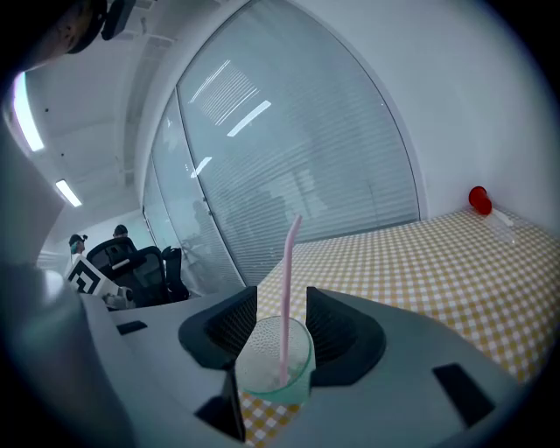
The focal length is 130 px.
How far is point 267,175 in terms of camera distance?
57.0 cm

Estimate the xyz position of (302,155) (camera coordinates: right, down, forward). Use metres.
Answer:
(0.081, -0.261, 0.468)

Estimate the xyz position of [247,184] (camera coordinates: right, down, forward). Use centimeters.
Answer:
(-17.0, -19.9, 63.9)

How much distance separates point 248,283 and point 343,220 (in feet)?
2.691

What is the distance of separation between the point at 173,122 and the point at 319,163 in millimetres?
1334

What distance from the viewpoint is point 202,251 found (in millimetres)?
1167

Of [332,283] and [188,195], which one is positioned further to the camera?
[188,195]

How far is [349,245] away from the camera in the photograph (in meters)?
0.395

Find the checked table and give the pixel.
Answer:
(421, 262)

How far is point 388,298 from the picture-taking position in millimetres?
165

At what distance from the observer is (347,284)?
0.242 metres

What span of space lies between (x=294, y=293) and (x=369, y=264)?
0.188 m

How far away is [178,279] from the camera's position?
135.9cm

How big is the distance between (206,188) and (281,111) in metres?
0.672

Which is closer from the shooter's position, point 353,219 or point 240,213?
point 353,219

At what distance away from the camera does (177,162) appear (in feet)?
3.043

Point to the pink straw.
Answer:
(286,280)

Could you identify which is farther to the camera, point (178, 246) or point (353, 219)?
point (178, 246)

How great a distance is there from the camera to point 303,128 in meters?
0.428
